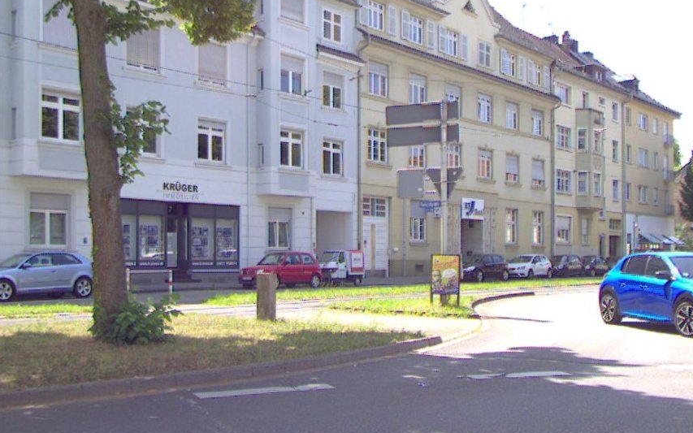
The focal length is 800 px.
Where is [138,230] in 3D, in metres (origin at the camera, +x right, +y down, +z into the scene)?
(-8.21, 0.52, 31.18)

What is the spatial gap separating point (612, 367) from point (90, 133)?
7218 mm

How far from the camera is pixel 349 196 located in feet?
134

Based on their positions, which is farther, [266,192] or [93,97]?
[266,192]

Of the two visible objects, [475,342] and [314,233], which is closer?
[475,342]

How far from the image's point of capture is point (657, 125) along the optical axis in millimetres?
76652

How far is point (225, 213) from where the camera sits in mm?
34888

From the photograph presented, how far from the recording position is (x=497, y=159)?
52.9 meters

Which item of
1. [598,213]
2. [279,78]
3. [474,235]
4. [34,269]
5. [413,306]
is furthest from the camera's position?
[598,213]

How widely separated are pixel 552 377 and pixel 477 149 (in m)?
43.3

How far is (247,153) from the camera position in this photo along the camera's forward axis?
35.4m

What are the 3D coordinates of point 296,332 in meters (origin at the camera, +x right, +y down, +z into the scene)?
(-0.67, 1.50, 10.65)

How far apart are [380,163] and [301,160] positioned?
7.21 meters

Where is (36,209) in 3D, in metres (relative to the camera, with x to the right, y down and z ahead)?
(-11.08, -0.25, 28.12)

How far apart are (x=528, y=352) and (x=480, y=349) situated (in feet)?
2.01

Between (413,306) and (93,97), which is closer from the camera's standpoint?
(93,97)

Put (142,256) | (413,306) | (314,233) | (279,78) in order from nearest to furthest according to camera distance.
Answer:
(413,306), (142,256), (279,78), (314,233)

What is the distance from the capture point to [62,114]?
101ft

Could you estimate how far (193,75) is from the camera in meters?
33.1

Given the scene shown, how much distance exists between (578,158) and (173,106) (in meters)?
38.1

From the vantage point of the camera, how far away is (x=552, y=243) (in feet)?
194

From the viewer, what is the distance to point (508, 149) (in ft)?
178

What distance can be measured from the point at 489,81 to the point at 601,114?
59.6 feet
